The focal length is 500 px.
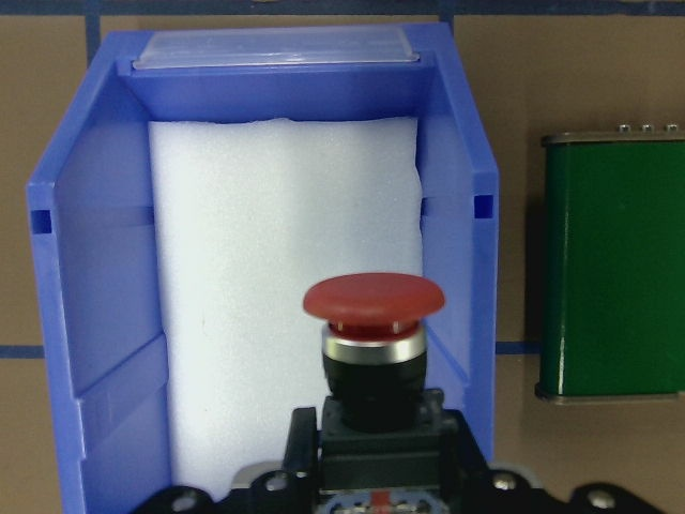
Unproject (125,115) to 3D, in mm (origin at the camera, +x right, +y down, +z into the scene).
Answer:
(-125, -82, 283)

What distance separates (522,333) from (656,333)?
89mm

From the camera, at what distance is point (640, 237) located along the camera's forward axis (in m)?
0.291

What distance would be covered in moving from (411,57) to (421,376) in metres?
0.197

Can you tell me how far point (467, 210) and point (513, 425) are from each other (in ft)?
0.736

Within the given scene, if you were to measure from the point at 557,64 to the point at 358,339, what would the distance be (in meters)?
0.298

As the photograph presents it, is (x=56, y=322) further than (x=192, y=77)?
No

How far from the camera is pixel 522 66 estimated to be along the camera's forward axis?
345 millimetres

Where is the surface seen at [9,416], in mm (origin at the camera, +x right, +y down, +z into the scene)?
(-247, 116, 364)

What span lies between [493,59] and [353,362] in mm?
284

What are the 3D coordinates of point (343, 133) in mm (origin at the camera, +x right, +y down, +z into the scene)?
(-1, -80, 315)

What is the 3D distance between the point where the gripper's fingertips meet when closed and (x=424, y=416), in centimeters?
2.3

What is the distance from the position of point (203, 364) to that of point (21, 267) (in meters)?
0.151

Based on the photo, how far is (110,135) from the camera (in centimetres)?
26.6

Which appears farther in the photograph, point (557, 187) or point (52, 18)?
point (52, 18)

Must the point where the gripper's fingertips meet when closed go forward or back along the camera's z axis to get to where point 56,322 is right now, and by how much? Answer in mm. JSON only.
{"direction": "forward", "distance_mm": 60}

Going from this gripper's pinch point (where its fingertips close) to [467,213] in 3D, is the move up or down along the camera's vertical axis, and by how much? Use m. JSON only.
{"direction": "up", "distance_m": 0.078}

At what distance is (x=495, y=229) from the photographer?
0.217m

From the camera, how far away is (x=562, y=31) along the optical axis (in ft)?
1.125

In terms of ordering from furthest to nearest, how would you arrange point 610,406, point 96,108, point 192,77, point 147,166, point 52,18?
point 610,406, point 52,18, point 147,166, point 192,77, point 96,108

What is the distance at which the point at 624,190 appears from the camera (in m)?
0.287

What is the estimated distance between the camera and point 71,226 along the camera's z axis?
22.6cm

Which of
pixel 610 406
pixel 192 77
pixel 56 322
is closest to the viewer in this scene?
pixel 56 322

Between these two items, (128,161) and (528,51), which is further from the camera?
(528,51)

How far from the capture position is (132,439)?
28.3 cm

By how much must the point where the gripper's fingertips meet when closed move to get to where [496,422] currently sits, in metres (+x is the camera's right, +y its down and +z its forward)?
(0.101, 0.066, 0.215)

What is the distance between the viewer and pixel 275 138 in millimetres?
315
